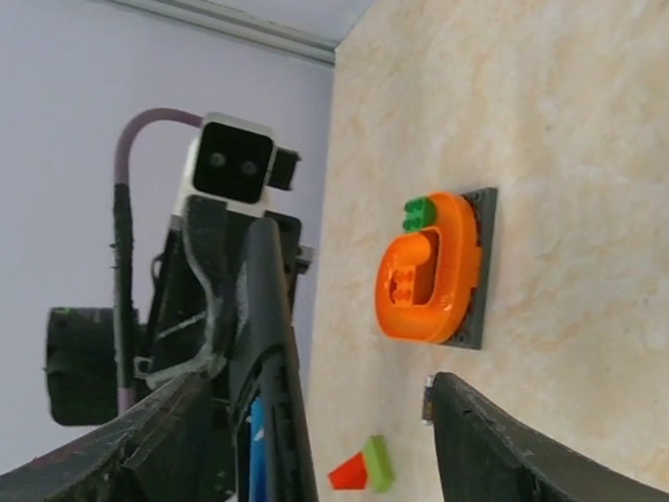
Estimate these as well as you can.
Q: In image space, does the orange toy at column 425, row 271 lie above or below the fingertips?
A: above
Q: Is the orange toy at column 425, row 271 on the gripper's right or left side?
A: right
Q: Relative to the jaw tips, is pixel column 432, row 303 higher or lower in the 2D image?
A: higher
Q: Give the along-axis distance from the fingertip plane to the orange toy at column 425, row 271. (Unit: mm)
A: about 267 millimetres
